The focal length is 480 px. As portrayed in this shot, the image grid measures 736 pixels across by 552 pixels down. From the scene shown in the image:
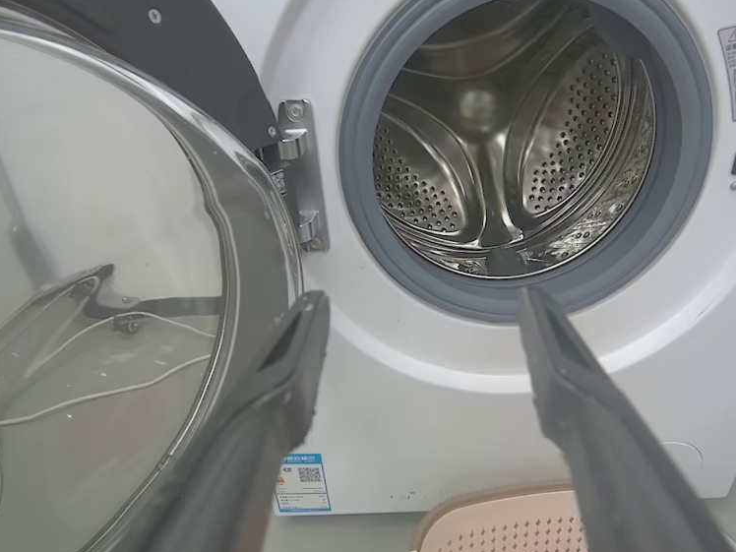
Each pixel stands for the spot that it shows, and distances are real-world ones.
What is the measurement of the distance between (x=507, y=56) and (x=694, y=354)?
51.4 centimetres

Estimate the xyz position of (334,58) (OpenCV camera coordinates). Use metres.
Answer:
(-0.029, -0.185, 0.417)

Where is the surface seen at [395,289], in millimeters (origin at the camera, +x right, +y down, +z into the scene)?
(28, 14, 508)

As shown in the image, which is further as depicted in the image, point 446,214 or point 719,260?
point 446,214

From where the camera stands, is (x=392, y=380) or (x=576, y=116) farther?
(x=576, y=116)

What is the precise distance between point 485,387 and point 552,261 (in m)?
0.161

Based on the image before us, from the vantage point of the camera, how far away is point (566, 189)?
797 mm

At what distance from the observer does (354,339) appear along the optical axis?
523 mm

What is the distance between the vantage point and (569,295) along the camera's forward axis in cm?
48.6

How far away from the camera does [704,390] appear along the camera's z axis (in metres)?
0.505

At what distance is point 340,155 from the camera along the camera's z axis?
45.0 centimetres

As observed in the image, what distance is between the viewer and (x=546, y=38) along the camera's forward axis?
705mm

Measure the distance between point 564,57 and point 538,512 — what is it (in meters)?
0.652

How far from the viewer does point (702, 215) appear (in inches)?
17.12

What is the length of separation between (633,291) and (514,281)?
0.125 m

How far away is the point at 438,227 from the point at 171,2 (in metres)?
0.622

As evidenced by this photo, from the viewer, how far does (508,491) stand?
513mm

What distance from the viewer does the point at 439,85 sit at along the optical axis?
2.508 ft

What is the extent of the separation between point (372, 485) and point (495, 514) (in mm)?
169

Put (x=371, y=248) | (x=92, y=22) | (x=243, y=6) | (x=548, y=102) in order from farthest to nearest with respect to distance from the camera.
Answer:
(x=548, y=102) > (x=371, y=248) > (x=243, y=6) > (x=92, y=22)

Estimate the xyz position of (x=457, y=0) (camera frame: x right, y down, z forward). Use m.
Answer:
(0.071, -0.224, 0.383)

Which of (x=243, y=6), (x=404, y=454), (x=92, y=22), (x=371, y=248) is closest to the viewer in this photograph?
(x=92, y=22)

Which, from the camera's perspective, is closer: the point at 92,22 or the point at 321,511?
the point at 92,22
